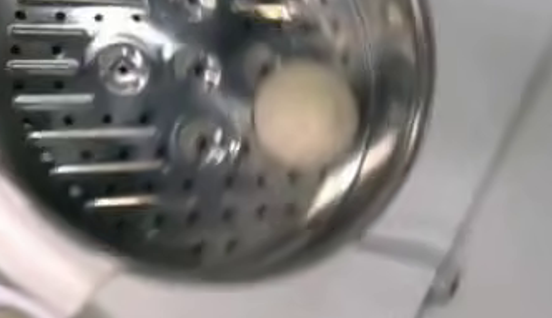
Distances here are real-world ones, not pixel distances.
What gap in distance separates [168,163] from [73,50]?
0.313 feet

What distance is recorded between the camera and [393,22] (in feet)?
1.312

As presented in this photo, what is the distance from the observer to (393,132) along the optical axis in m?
0.365

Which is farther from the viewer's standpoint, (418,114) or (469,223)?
(469,223)

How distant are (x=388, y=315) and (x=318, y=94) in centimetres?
30.4

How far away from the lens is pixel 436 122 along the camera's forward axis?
0.633 metres

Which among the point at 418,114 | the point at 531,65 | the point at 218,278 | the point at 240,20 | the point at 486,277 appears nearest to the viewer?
the point at 218,278

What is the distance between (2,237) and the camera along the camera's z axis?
0.286 metres

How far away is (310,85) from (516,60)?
42.7 centimetres

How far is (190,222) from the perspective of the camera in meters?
0.370

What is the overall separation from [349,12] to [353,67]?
4.4 centimetres

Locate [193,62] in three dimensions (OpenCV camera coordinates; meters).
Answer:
(-0.058, -0.067, 0.390)

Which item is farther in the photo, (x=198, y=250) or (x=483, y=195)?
(x=483, y=195)

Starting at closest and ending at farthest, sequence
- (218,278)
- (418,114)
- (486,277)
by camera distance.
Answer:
(218,278)
(418,114)
(486,277)

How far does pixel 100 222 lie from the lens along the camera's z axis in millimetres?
351

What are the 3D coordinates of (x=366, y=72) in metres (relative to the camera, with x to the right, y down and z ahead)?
(0.068, -0.064, 0.423)

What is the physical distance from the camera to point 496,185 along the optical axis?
64.0cm

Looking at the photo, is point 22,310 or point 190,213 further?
point 22,310

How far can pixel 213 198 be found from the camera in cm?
37.8

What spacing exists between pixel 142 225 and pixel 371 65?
0.208m

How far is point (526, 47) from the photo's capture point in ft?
2.291

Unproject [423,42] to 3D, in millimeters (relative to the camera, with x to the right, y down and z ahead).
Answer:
(97, -76, 372)

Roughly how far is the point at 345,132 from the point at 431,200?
0.275m
